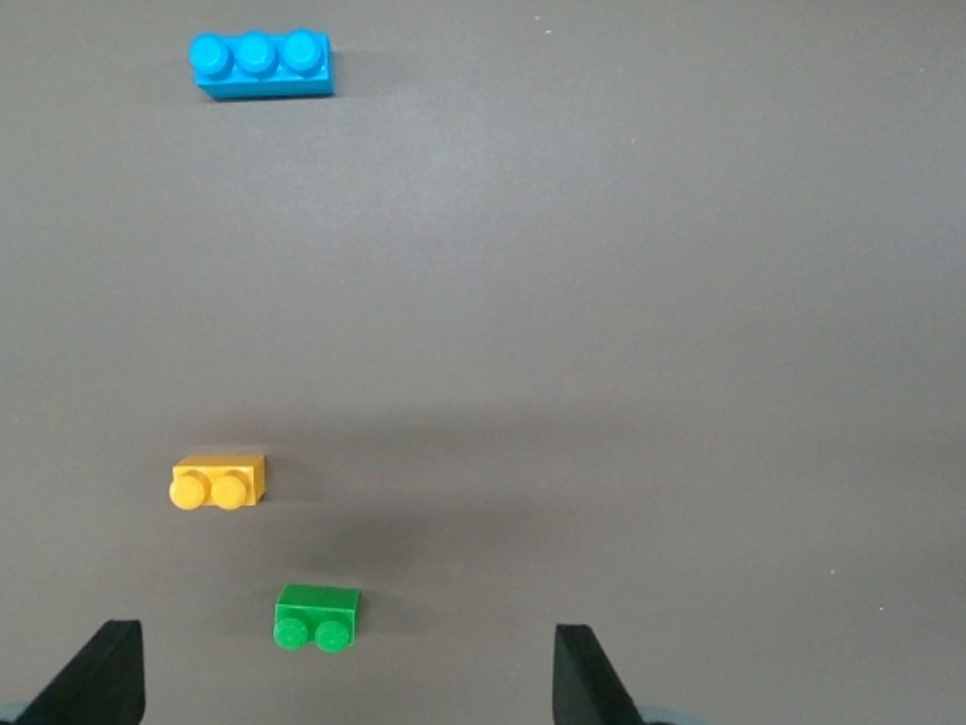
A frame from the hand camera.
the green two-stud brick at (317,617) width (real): 6.4 cm
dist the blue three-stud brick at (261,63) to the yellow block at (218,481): 29.6 cm
